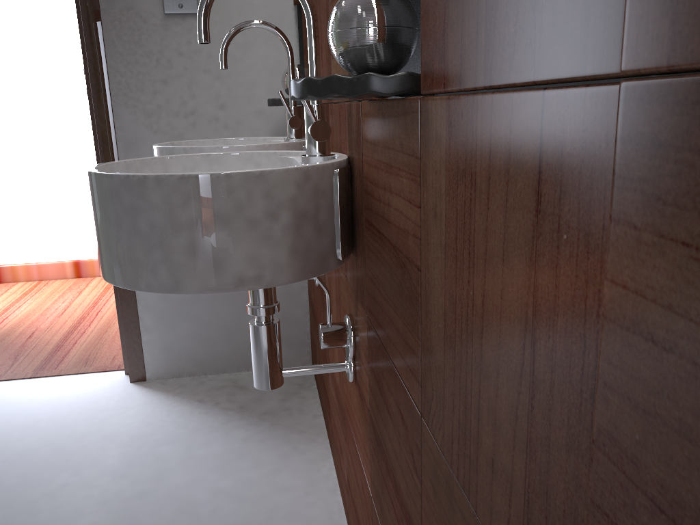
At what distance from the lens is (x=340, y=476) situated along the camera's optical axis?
1494 millimetres

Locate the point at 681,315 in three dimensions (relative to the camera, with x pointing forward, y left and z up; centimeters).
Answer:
(21, -12, -2)

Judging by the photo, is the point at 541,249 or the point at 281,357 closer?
the point at 541,249

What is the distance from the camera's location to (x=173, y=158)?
1.14m

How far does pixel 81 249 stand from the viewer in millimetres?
3602

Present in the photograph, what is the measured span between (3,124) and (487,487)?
369 cm

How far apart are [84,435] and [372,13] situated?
5.49ft

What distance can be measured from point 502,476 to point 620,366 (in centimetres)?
19

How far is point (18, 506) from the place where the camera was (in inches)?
59.9

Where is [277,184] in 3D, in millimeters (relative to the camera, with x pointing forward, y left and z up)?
(831, 100, 107)

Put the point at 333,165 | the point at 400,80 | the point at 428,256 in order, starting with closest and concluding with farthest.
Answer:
the point at 428,256
the point at 400,80
the point at 333,165

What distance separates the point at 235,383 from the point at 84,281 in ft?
5.98

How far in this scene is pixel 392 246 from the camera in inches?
27.8

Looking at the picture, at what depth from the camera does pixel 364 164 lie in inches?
33.6

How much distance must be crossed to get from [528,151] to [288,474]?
4.78 ft

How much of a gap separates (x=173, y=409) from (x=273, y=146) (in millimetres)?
1021

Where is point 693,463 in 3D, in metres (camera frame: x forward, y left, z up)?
(0.21, -0.12, -0.07)

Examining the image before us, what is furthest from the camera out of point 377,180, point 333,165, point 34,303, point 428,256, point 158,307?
point 34,303

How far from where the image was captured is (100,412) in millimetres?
1991

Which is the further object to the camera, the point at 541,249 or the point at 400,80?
the point at 400,80

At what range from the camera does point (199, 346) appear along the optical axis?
87.0 inches

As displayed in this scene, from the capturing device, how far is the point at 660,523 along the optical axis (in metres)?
0.23

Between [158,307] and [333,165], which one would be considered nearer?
[333,165]
